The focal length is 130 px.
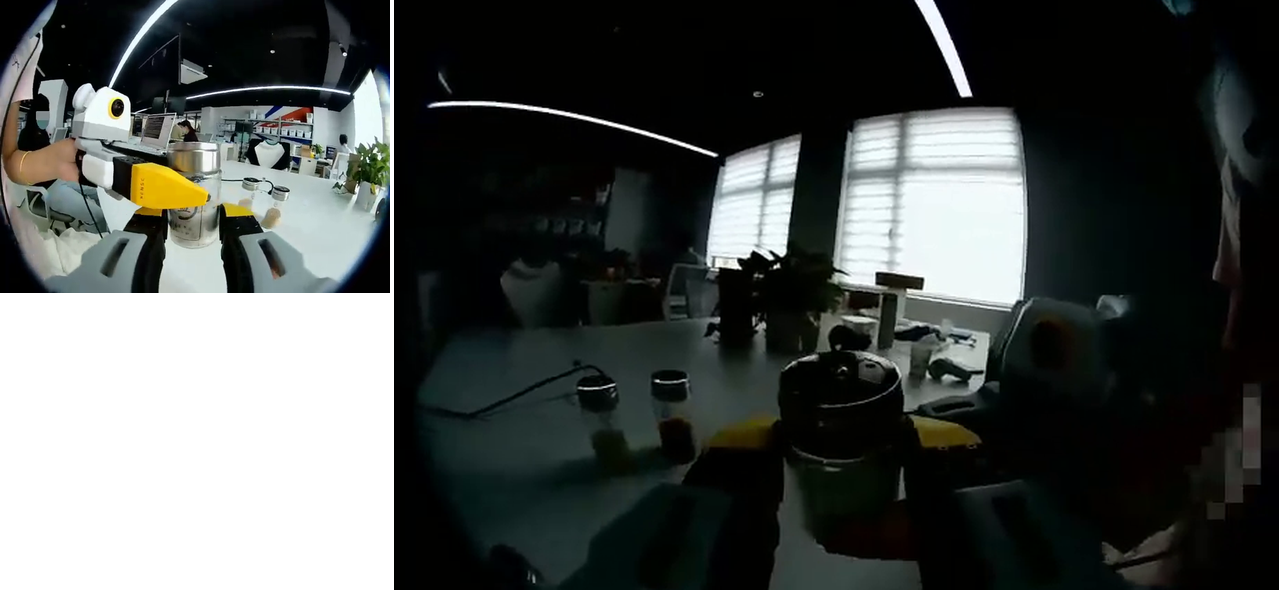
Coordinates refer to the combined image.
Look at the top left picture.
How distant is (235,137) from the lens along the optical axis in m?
4.49

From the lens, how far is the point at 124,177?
73mm

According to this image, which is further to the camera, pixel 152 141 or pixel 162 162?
pixel 152 141

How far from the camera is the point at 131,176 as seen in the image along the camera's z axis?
0.07 meters

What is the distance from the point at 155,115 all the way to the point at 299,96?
500.7 cm

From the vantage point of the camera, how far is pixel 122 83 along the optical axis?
3.78 metres

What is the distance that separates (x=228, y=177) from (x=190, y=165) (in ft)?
2.30

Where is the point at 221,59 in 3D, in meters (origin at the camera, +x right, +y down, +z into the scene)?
(0.673, -2.059, 2.513)

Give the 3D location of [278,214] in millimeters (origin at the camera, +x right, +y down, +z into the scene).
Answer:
(234, 189, 260)

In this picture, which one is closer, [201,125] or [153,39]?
[153,39]

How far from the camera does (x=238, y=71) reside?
2930 mm

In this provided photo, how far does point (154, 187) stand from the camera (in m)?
0.07

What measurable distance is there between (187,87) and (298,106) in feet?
14.17

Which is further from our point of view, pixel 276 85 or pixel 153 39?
pixel 276 85

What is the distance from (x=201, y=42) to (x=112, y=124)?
2.74 meters

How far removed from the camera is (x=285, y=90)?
3.28 m

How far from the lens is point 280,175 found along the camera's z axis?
0.78m
